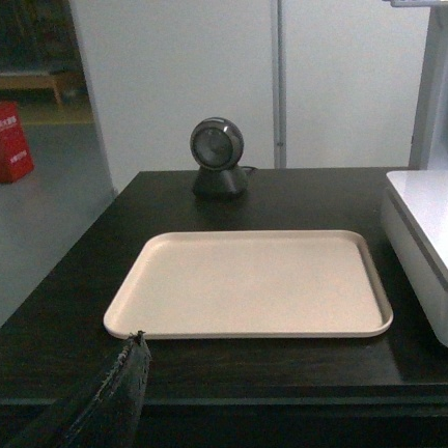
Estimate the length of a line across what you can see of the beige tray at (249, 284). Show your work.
Actual size: about 29.8 cm
Endpoints: (121, 286), (379, 283)
Apparent size = sqrt((379 - 121)^2 + (286 - 283)^2) = 258 px
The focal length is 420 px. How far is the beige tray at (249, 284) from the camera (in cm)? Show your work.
Distance = focal length * actual size / apparent size = 420 * 29.8 / 258 = 48.5 cm
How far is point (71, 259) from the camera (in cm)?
56.1
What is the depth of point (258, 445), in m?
0.38
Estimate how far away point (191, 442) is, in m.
0.38
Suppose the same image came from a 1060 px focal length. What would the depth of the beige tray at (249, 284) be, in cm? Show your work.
Distance = focal length * actual size / apparent size = 1060 * 29.8 / 258 = 122.4 cm
